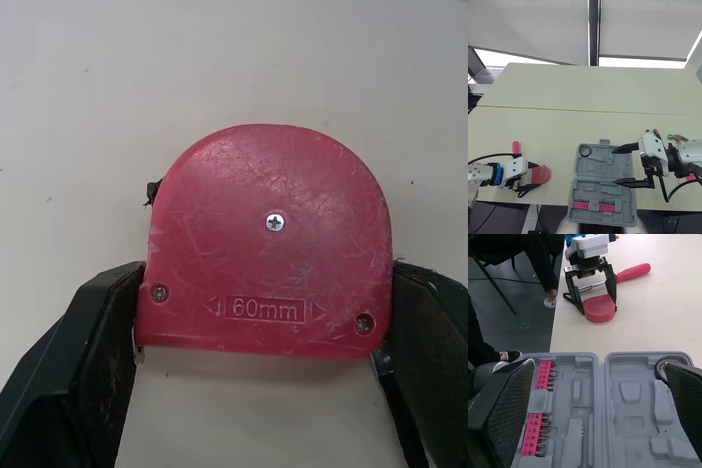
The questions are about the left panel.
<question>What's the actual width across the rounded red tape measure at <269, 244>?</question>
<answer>About 5.5 cm.</answer>
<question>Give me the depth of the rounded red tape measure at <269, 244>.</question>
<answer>About 8.6 cm.</answer>
